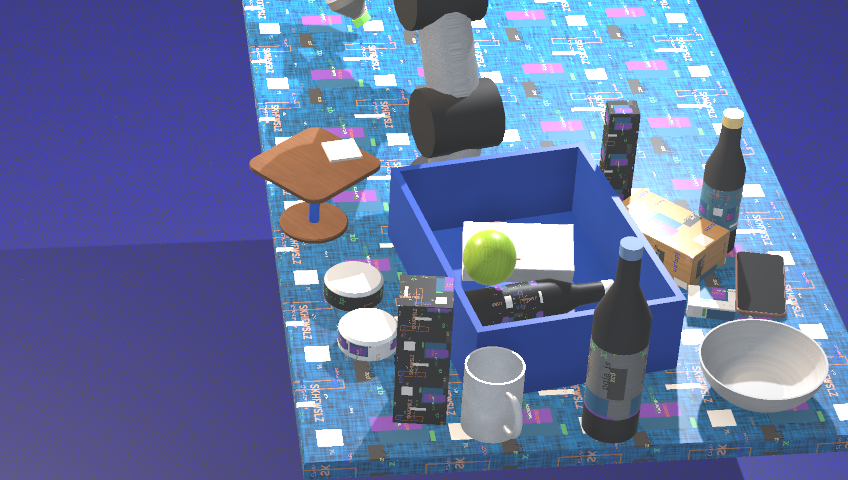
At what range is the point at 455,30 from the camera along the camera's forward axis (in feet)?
10.817

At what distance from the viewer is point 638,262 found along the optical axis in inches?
111.35

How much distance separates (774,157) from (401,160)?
1.458m

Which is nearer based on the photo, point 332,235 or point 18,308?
point 332,235

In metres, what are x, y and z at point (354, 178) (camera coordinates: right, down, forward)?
(-0.101, -0.090, 3.250)

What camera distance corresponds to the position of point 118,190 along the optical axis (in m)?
4.515

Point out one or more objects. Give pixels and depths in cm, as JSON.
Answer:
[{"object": "bottle", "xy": [618, 352], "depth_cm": 287.9}]

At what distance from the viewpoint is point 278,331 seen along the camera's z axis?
4166 mm

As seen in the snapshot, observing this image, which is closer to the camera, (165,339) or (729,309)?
(729,309)

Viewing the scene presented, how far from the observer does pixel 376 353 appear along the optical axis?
10.082 feet

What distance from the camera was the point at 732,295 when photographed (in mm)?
3213

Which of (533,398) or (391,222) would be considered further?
(391,222)

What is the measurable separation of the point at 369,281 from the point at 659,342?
42.4 cm

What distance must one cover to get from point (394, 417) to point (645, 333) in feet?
1.178

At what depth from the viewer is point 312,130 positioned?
334.9 centimetres

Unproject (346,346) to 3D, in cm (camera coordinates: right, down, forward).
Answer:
(-10.7, 14.7, 307.9)

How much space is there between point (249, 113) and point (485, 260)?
1.781 metres

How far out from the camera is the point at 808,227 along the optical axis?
4.522m
